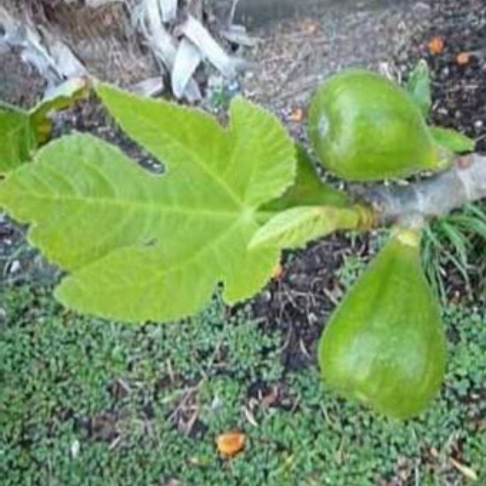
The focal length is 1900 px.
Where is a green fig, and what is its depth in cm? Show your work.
Location: (388, 335)
Endpoints: (378, 410), (400, 230)
Span in the image = √((400 - 378)² + (410 - 230)²) = 181 px
Physical span ≈ 7.0 cm
Distance = focal length · physical span / span in the image = 1900 · 7.0 / 181 = 73.5 cm
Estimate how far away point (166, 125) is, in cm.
70.8
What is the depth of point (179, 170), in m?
0.722
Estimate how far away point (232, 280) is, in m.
0.710
